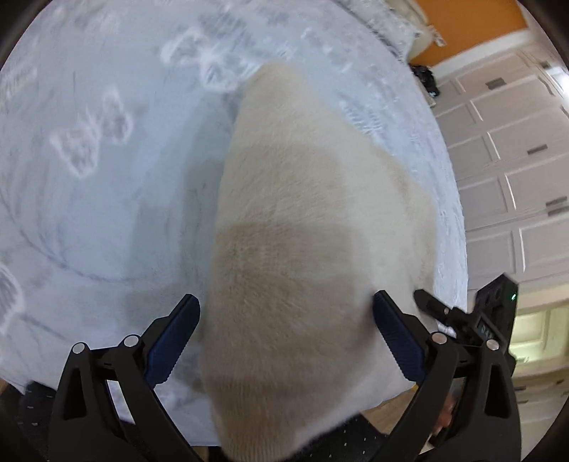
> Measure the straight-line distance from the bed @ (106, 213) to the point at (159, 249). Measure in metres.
~0.041 metres
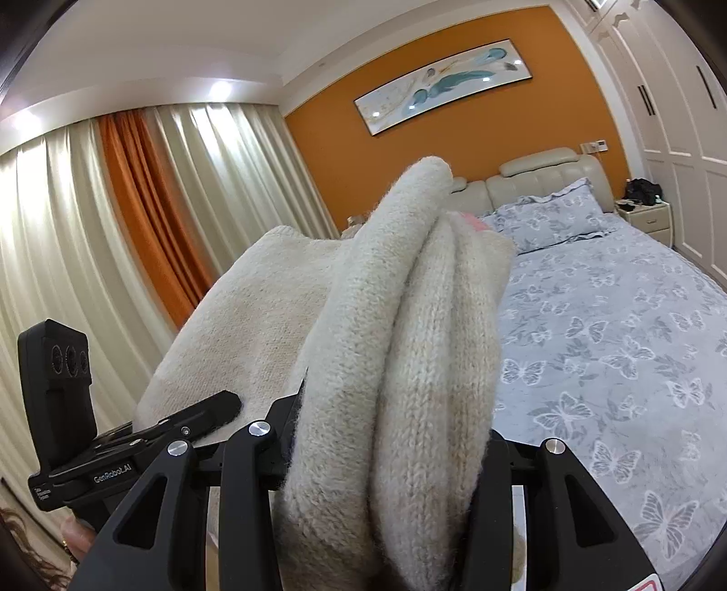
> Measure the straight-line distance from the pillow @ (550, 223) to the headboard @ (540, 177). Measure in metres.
~0.476 metres
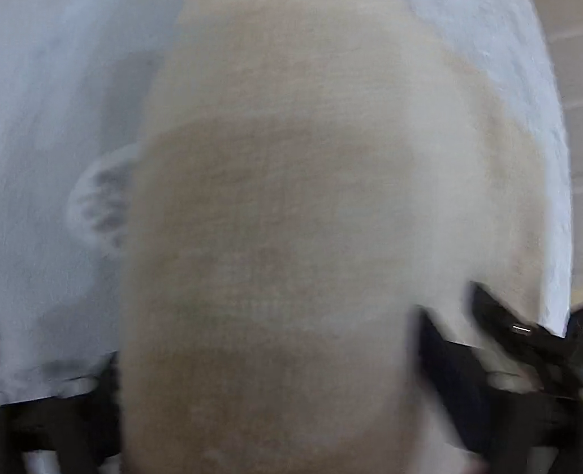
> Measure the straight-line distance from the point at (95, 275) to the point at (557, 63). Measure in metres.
~1.907 metres
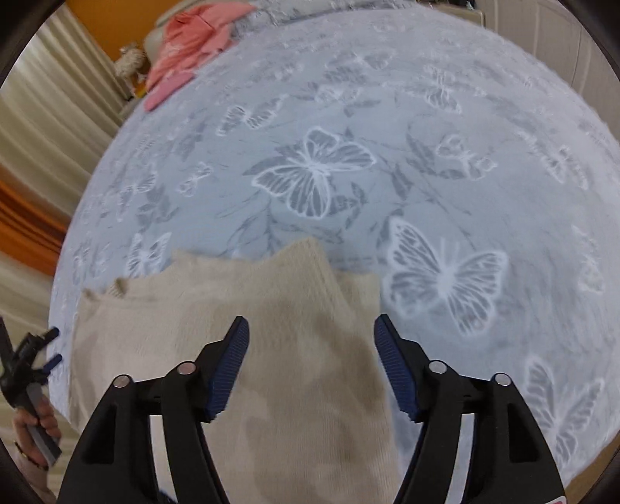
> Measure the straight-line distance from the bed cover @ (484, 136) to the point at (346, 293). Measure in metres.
~0.257 metres
